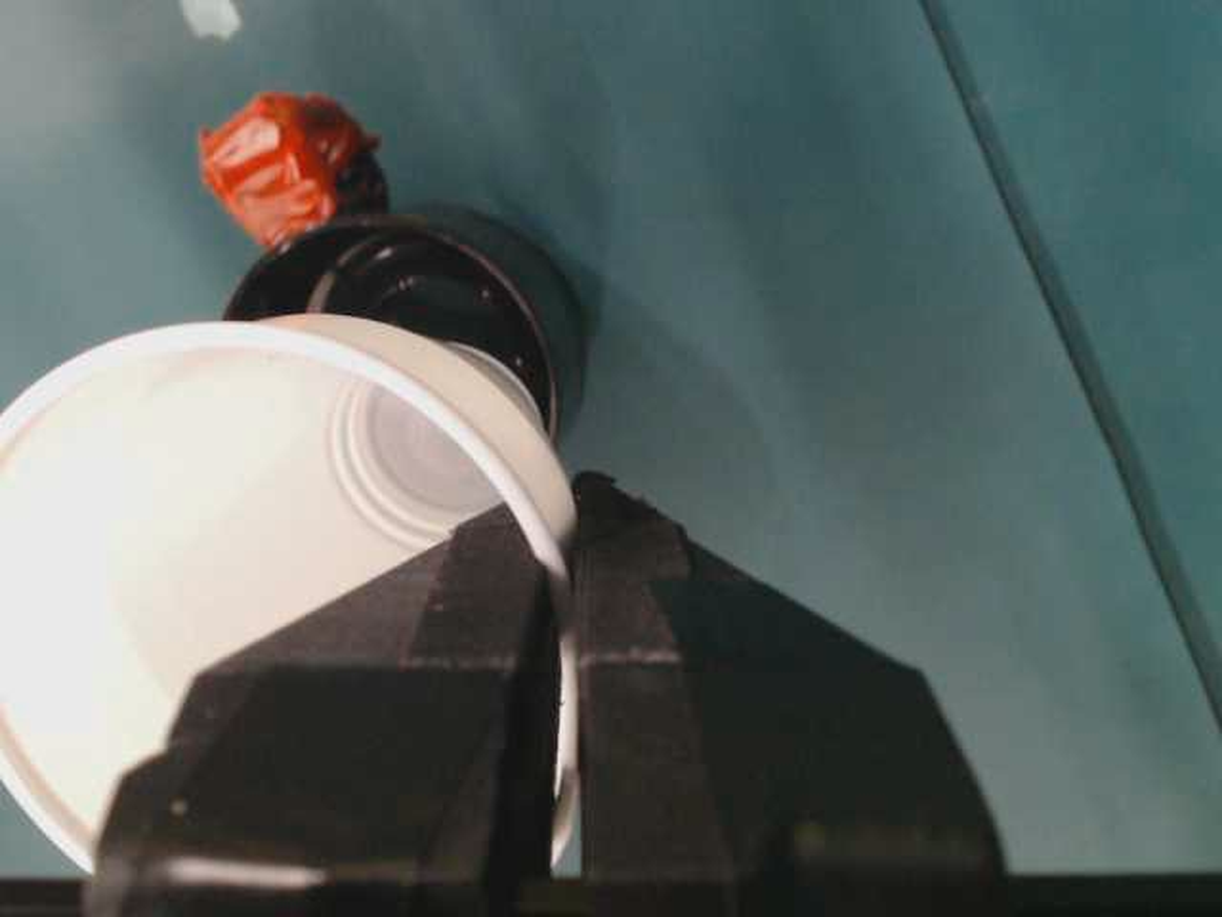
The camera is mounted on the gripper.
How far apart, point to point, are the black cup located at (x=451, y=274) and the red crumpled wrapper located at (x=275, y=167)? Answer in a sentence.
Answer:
That's roughly 4.8 cm.
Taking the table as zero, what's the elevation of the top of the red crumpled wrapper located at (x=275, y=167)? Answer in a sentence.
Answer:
It reaches 6.5 cm.
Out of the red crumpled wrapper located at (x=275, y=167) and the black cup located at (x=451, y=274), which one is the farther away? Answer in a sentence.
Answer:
The more distant is the black cup.
